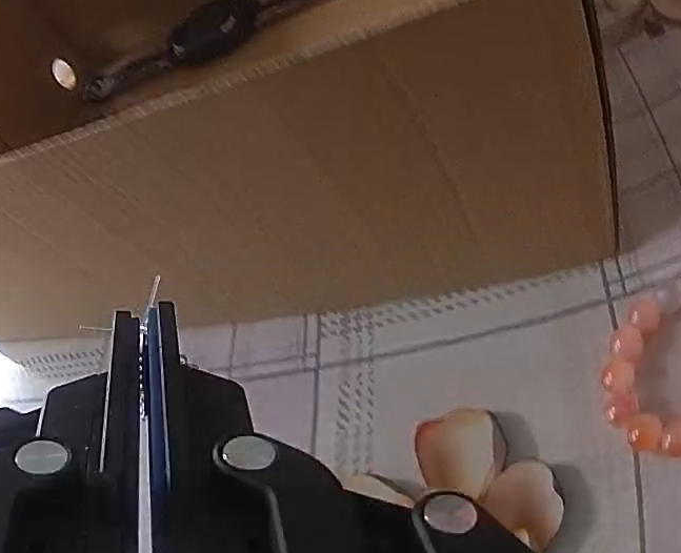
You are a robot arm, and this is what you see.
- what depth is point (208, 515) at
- 7.8 cm.
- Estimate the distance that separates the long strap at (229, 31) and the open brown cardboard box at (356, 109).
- 22.3 cm.
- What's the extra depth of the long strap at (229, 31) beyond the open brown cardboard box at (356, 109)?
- 19.1 cm.
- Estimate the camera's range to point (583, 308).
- 19.3 cm.
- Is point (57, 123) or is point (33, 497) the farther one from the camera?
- Point (57, 123).
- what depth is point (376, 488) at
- 19.1 cm.
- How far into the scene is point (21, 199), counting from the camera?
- 17.4 cm.
